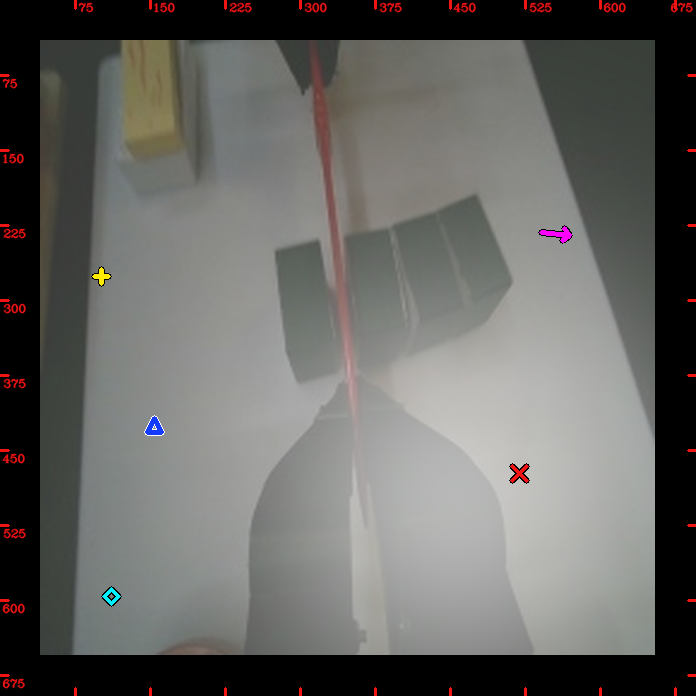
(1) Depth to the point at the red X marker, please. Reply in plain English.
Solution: 194 millimeters.
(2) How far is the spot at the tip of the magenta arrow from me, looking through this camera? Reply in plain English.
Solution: 225 millimeters or so.
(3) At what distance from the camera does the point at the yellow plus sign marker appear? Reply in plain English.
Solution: Looks like 219 millimeters.
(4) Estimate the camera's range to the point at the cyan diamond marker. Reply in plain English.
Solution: I'd estimate 185 millimeters.
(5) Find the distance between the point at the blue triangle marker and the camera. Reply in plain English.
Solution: About 202 millimeters.
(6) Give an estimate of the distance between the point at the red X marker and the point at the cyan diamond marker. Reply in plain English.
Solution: Looks like 211 millimeters.
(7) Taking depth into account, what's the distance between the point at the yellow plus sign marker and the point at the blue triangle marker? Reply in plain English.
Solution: The distance is about 76 millimeters.
